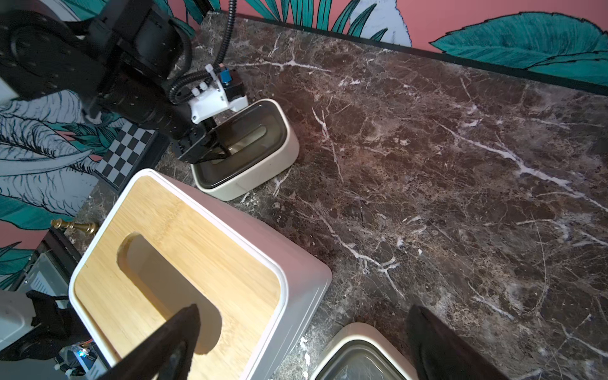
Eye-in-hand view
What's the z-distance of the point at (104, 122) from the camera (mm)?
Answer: Approximately 573 mm
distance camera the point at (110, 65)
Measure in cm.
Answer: Approximately 22.2 cm
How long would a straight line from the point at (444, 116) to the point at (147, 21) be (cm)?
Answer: Approximately 44.1 cm
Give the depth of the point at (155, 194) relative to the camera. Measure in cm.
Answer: Approximately 18.3 cm
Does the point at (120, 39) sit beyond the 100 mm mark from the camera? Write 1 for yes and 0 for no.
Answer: 1
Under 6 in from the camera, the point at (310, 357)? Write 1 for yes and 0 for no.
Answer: 0
